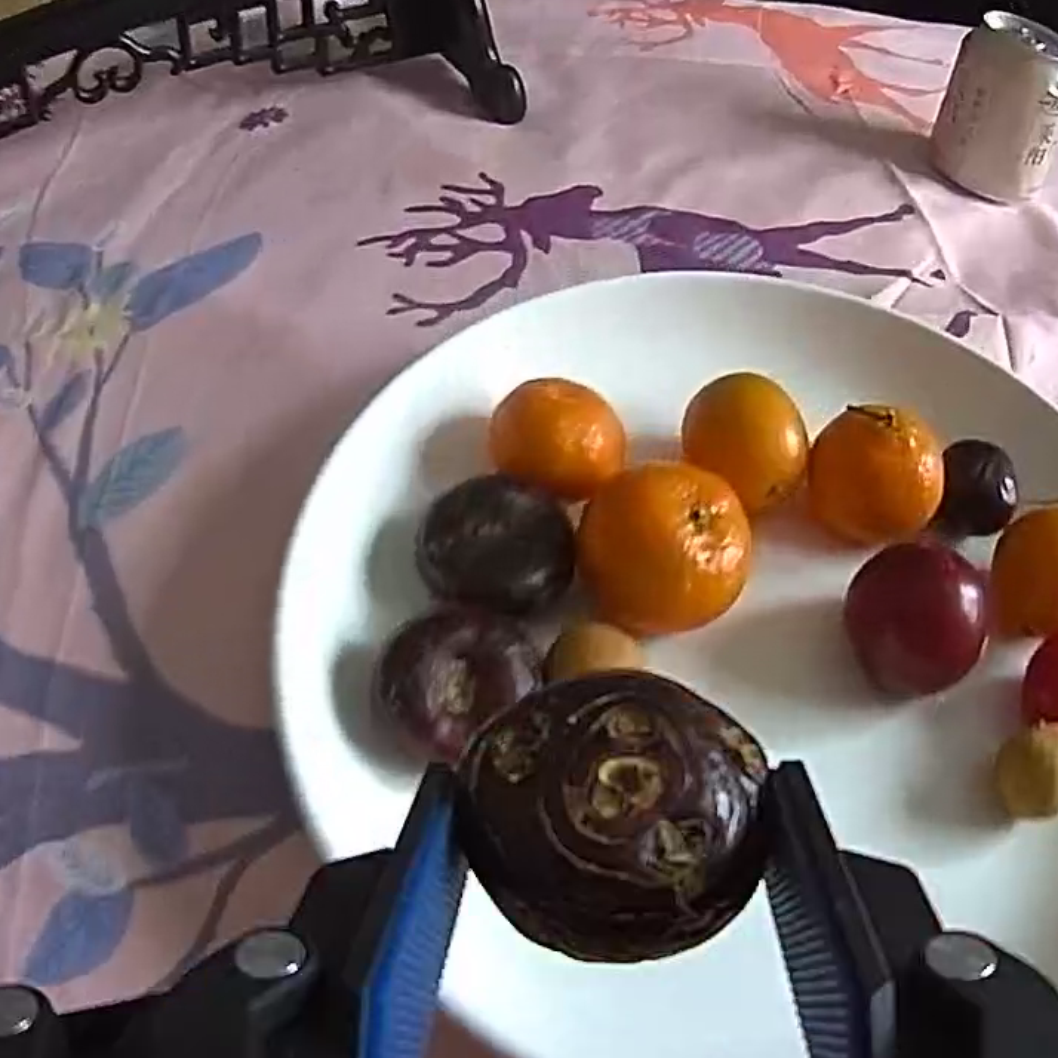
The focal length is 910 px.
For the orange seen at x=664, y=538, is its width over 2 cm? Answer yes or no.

yes

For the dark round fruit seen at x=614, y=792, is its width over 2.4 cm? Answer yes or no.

yes

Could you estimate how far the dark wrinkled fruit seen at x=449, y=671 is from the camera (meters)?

0.204 m

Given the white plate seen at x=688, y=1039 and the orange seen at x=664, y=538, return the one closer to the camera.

the white plate

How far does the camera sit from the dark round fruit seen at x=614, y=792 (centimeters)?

10.6 cm

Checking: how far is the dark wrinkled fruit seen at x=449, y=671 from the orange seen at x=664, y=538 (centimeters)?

6.0 cm

